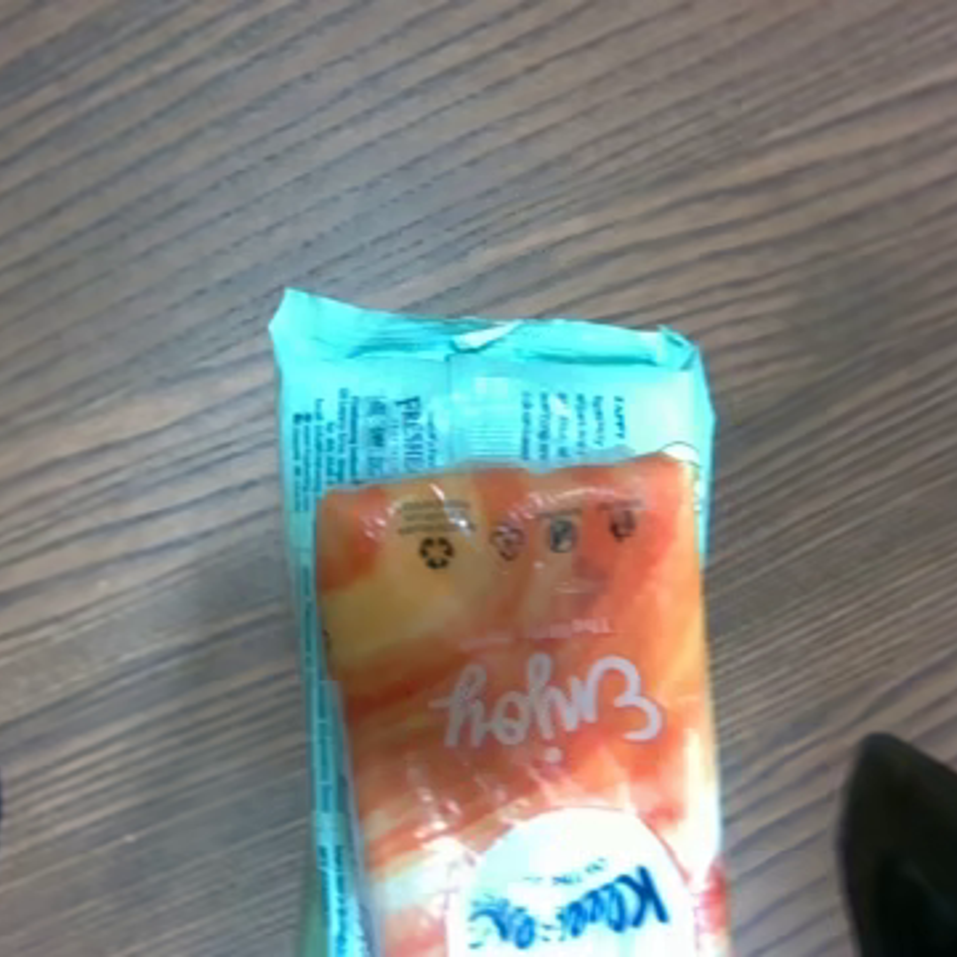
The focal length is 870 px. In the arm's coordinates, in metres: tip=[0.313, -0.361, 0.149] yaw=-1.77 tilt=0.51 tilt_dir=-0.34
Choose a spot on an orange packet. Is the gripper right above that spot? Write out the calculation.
Orange packet: at (511, 575)
Going straight down, the gripper lands at: (385, 739)
Error right in the image ≈ 0.017 m
Error up in the image ≈ 0.022 m
Image right, in the arm's axes = (cos(yaw), sin(yaw)) = (cos(-1.77), sin(-1.77)) = (-0.198, -0.980)
Image up, in the arm's axes = (-sin(yaw), cos(yaw)) = (0.980, -0.198)
Move = error right × image right + error up × image up = 0.017 × (-0.198, -0.980) + 0.022 × (0.980, -0.198) = (0.018, -0.021) m
New position = tip + move = (0.313, -0.361) + (0.018, -0.021) = (0.331, -0.382) m
Length of the move = √(0.018² + (-0.021)²) = 0.028 m
Lined up (within 0.02 m)? 0.028 ≥ 0.02, so no
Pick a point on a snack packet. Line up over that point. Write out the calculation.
Snack packet: at (421, 397)
Going straight down, the gripper lands at: (385, 739)
Error right in the image ≈ 0.007 m
Error up in the image ≈ 0.049 m
Image right, in the arm's axes = (cos(yaw), sin(yaw)) = (cos(-1.77), sin(-1.77)) = (-0.198, -0.980)
Image up, in the arm's axes = (-sin(yaw), cos(yaw)) = (0.980, -0.198)
Move = error right × image right + error up × image up = 0.007 × (-0.198, -0.980) + 0.049 × (0.980, -0.198) = (0.047, -0.017) m
New position = tip + move = (0.313, -0.361) + (0.047, -0.017) = (0.360, -0.378) m
Length of the move = √(0.047² + (-0.017)²) = 0.050 m
Lined up before the move (within 0.02 m)? 0.050 ≥ 0.02, so no
